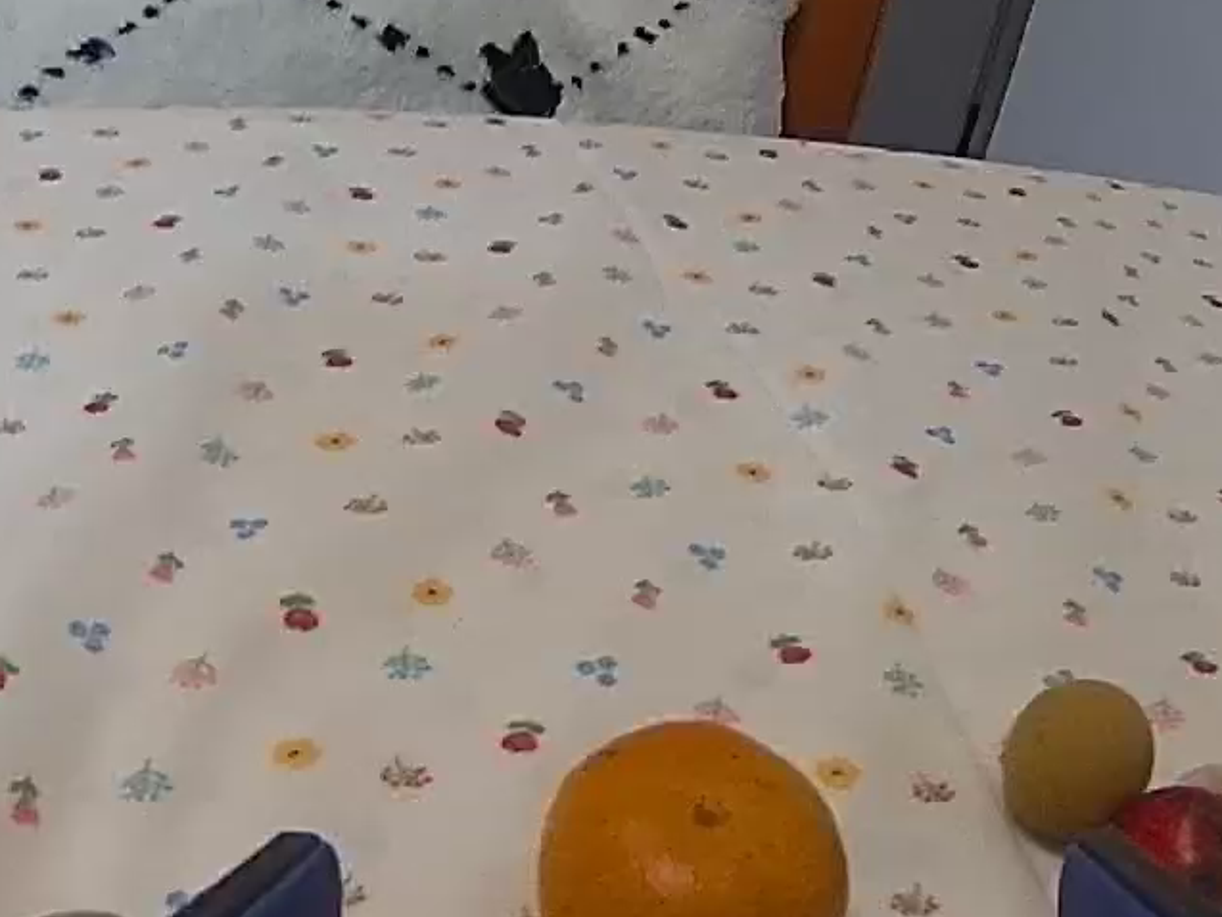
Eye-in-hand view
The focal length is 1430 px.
### To keep the green-brown fruit seen at (1082, 739) from colliding with the tangerine seen at (687, 877), which sideways direction in the image should it not be moved, right or left?
left

### If the green-brown fruit seen at (1082, 739) were moved halfway toward the tangerine seen at (687, 877), would it then be left of the tangerine seen at (687, 877) in the camera's view?
no

